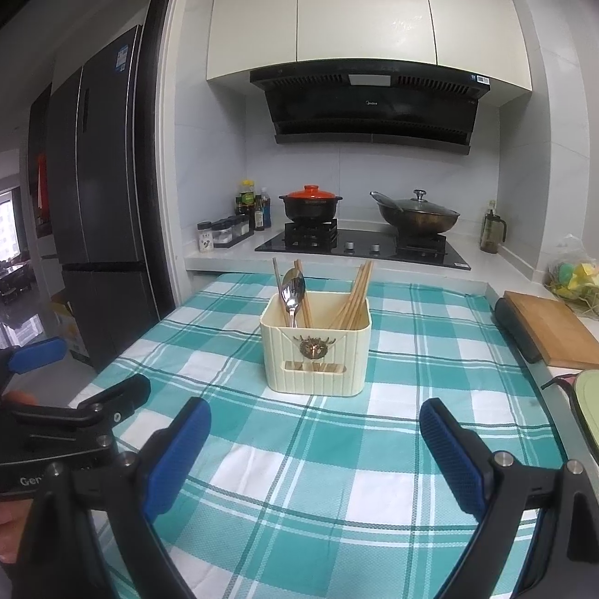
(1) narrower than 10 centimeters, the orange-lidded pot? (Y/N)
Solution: N
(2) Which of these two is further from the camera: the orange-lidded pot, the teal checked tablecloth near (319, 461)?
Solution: The orange-lidded pot
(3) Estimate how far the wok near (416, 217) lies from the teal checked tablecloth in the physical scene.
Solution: 81.6 centimeters
